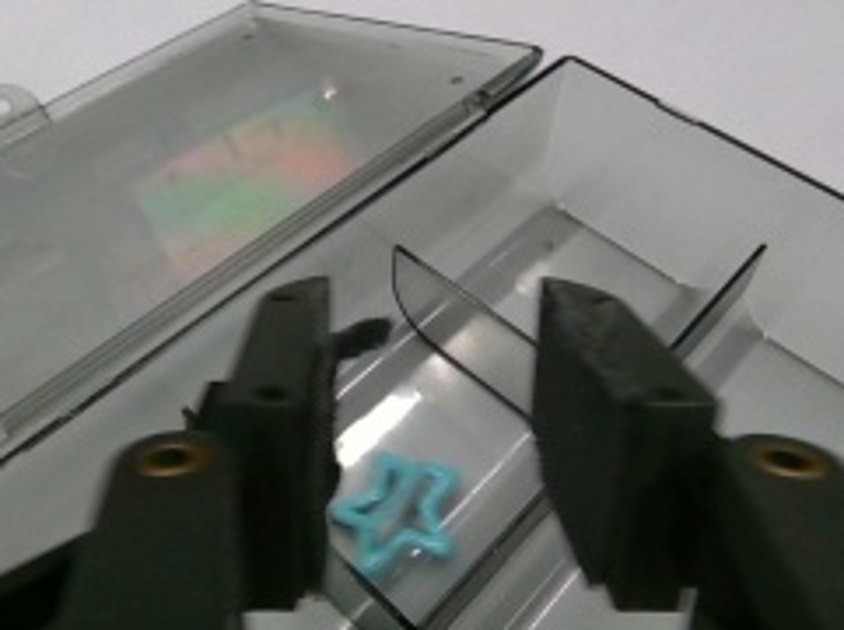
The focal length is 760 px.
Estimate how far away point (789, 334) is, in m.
0.184
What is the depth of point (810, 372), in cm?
18.4
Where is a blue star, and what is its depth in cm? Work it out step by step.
Location: (390, 516)
Opposite edges: (390, 566), (396, 458)
Size in the image = sqrt((396 - 390)**2 + (566 - 458)**2) = 108 px
Real size ~ 2.2 cm
Distance = focal length * real size / size in the image = 760 * 2.2 / 108 = 15.5 cm
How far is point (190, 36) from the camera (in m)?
0.258
